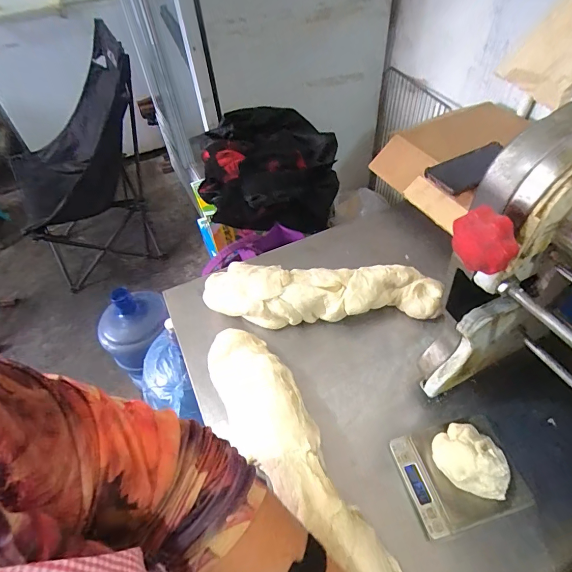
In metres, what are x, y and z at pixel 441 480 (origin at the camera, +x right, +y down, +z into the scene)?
(0.176, 0.220, 0.428)

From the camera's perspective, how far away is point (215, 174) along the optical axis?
3.088 feet

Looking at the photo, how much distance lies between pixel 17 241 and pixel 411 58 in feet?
6.500

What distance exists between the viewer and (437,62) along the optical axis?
3.323 feet

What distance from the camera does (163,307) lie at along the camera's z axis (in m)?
1.188

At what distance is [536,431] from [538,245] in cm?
32.2

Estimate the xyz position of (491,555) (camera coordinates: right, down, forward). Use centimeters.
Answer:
(21.1, 27.6, 38.7)

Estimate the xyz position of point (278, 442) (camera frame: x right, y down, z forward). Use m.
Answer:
(-0.009, 0.175, 0.422)

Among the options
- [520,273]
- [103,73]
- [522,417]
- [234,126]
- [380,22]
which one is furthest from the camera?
[103,73]

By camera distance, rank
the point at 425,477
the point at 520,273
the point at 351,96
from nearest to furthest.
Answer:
1. the point at 520,273
2. the point at 425,477
3. the point at 351,96

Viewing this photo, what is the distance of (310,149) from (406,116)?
0.346 metres

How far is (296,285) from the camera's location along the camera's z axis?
56.0cm

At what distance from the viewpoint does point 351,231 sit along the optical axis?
0.698 meters

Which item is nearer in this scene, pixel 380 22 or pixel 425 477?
pixel 425 477

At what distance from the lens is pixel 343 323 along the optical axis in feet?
1.924

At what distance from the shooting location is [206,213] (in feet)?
3.223

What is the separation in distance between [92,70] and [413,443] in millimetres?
1854

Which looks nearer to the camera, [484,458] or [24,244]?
[484,458]

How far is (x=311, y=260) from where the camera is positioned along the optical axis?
0.681 meters

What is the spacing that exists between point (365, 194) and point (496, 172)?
83.6cm

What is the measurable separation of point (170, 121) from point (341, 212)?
3.149ft

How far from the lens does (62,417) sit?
218 mm

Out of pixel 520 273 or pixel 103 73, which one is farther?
pixel 103 73
